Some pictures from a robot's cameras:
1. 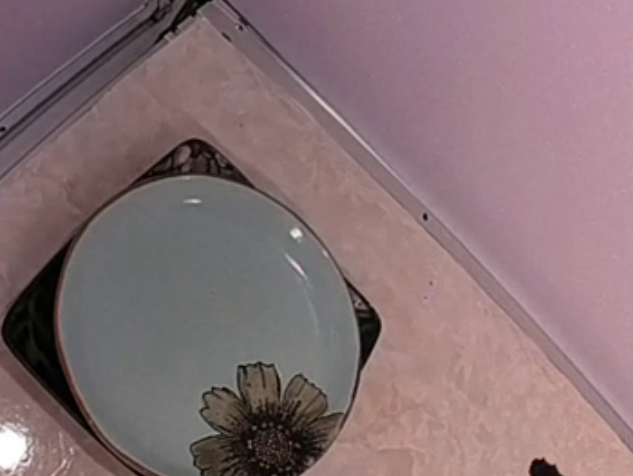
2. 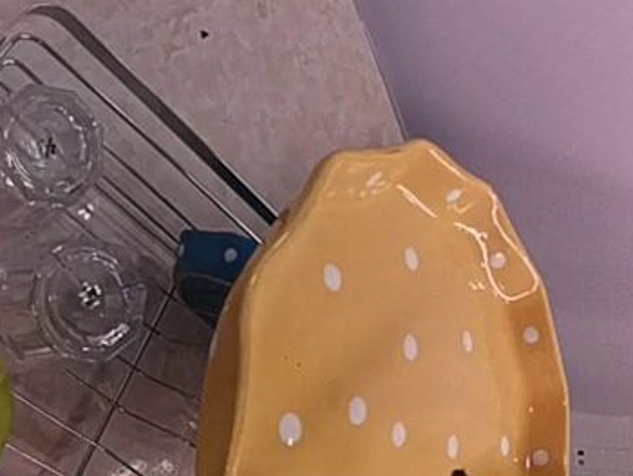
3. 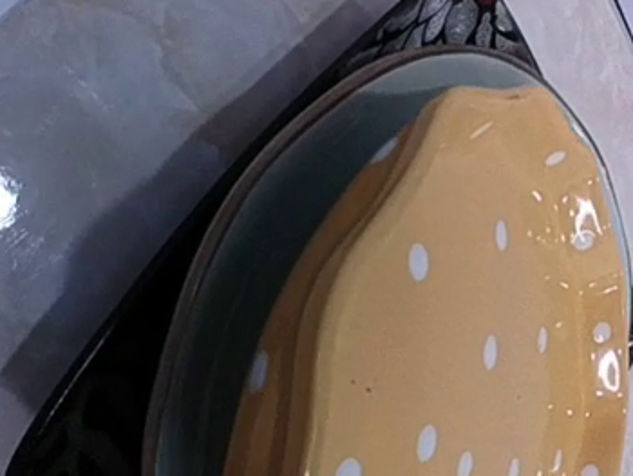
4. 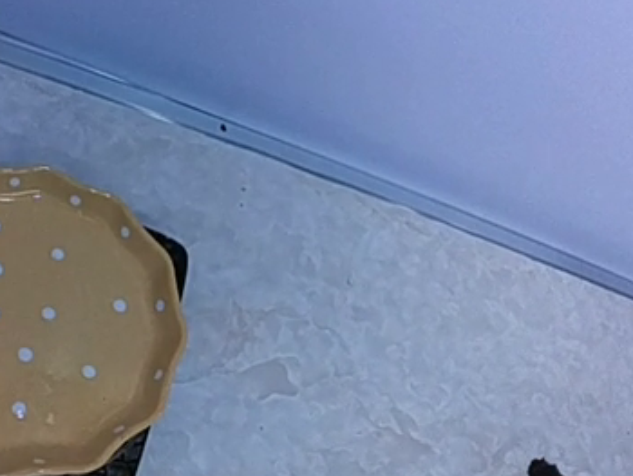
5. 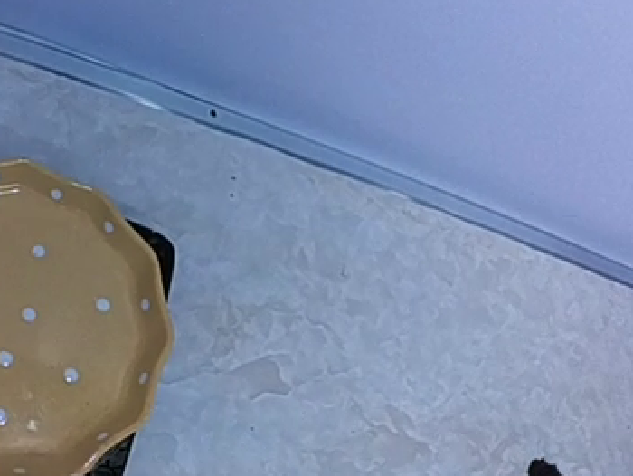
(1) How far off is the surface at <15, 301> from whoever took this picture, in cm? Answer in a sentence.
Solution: It's roughly 33.1 cm from the lens.
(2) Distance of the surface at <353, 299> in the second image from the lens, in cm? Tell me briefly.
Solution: Roughly 18.7 cm from the viewpoint.
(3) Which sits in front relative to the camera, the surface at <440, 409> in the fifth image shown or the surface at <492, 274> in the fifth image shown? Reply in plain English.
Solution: Should be the surface at <440, 409> in the fifth image shown.
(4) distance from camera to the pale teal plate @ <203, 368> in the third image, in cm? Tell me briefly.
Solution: 11.6 cm or so.
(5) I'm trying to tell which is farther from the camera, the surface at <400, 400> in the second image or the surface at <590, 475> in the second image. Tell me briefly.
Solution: The surface at <590, 475> in the second image.
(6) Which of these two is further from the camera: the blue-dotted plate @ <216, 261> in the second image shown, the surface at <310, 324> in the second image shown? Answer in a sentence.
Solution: The farther one is the blue-dotted plate @ <216, 261> in the second image shown.
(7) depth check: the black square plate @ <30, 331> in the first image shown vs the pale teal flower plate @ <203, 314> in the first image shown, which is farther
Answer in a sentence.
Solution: The farther one is the pale teal flower plate.
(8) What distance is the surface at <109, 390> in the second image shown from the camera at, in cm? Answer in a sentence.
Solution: The surface at <109, 390> in the second image shown sits about 43.1 cm away.
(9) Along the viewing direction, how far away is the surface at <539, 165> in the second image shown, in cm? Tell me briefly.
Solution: Estimated at 76.3 cm.
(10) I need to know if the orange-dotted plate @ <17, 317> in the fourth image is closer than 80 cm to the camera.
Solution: Yes
